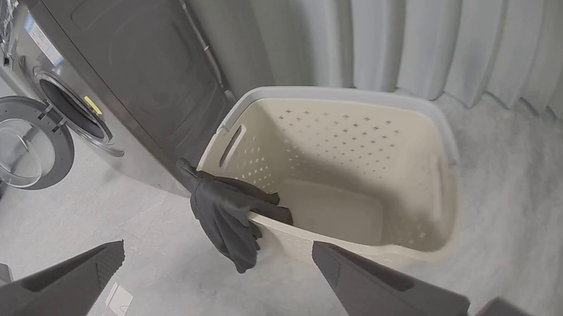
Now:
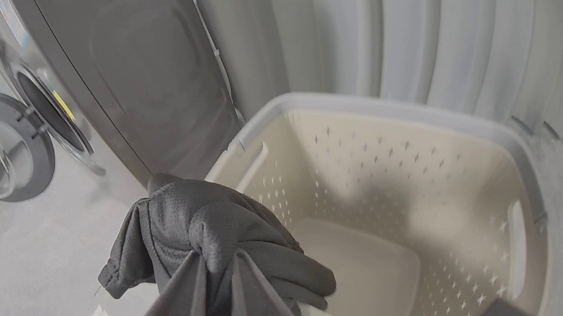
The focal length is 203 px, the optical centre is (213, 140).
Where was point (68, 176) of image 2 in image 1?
[82, 161]
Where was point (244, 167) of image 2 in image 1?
[228, 143]
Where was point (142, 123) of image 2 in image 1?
[153, 113]
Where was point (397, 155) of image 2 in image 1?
[341, 128]
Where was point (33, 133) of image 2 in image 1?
[54, 127]
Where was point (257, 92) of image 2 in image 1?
[245, 75]
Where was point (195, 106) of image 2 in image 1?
[192, 95]
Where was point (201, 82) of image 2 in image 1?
[195, 75]
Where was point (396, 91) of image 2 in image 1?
[365, 71]
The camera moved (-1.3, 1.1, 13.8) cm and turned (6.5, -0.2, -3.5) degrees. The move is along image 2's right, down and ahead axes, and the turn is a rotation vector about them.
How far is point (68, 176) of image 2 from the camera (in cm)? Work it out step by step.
Match in image 1: (82, 161)
Lens distortion: too large to triangulate
Depth by eye ≈ 117.9 cm
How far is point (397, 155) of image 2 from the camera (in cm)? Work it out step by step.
Match in image 1: (341, 128)
Lens distortion: too large to triangulate
Depth by eye ≈ 24.6 cm
